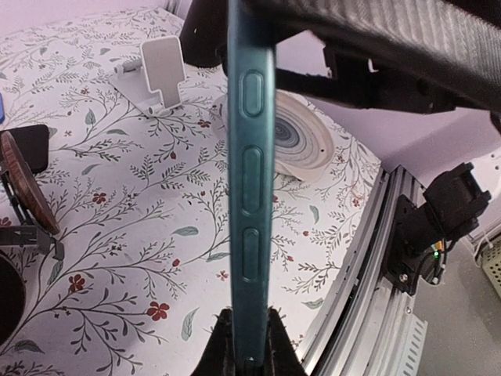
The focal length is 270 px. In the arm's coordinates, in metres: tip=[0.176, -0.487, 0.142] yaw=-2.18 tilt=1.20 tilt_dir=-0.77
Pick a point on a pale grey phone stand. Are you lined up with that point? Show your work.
Pale grey phone stand: at (149, 80)
Spot straight below the gripper: (185, 347)
Gap right in the image ≈ -0.100 m
Gap up in the image ≈ 0.263 m
Image right, in the arm's axes = (cos(yaw), sin(yaw)) = (cos(-2.18), sin(-2.18)) = (-0.572, -0.820)
Image up, in the arm's axes = (-sin(yaw), cos(yaw)) = (0.820, -0.572)
Move = gap right · image right + gap up · image up = -0.100 · (-0.572, -0.820) + 0.263 · (0.820, -0.572) = (0.273, -0.068) m
Target = tip + move = (0.176, -0.487) + (0.273, -0.068) = (0.449, -0.555) m
Distance to move = √(0.273² + (-0.068)²) = 0.281 m
Lined up (within 0.02 m)? 0.281 ≥ 0.02, so no
